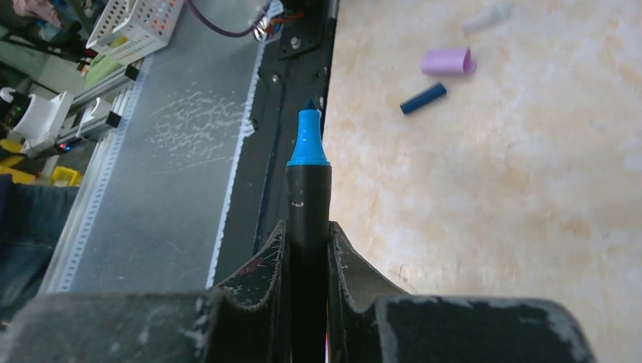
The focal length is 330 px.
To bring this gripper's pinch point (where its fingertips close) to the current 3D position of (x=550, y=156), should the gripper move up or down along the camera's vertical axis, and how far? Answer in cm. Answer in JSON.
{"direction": "up", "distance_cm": 4.0}

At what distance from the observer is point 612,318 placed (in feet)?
0.61

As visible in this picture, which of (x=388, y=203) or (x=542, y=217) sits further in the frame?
(x=388, y=203)

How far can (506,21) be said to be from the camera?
0.939 feet

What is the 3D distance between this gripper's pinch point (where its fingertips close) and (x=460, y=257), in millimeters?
144

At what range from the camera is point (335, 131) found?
351mm

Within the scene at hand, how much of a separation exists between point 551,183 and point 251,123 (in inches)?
12.95

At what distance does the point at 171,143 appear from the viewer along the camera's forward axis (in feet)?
1.73

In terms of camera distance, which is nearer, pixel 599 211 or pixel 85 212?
pixel 599 211

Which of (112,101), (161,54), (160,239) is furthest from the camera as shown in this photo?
(112,101)

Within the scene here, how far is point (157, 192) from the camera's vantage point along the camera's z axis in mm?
498

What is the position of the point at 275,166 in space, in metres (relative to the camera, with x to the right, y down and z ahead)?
(-0.053, -0.020, 0.378)

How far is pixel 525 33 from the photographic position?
0.27 m

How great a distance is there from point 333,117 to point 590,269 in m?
0.26

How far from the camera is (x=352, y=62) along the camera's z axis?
37.5cm

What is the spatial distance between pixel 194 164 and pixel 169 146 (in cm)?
9.3

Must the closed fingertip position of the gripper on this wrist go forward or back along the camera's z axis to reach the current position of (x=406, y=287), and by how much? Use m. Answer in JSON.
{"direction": "forward", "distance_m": 0.104}

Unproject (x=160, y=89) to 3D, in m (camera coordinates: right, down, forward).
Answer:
(-0.308, -0.181, 0.625)

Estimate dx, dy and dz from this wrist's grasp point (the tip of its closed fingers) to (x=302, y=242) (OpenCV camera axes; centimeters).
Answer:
(-0.2, -0.1, -3.7)

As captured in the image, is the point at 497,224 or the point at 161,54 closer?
the point at 497,224

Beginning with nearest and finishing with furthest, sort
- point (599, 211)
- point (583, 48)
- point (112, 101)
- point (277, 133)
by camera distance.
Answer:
point (599, 211) → point (583, 48) → point (277, 133) → point (112, 101)

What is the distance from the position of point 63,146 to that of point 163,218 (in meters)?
0.52

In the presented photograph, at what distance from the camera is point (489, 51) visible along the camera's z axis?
0.935ft

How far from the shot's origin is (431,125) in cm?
29.1

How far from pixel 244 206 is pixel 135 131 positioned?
38.1 centimetres

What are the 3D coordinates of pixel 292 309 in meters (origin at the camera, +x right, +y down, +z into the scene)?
(-0.010, 0.043, 0.113)

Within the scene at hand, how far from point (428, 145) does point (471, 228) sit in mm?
81
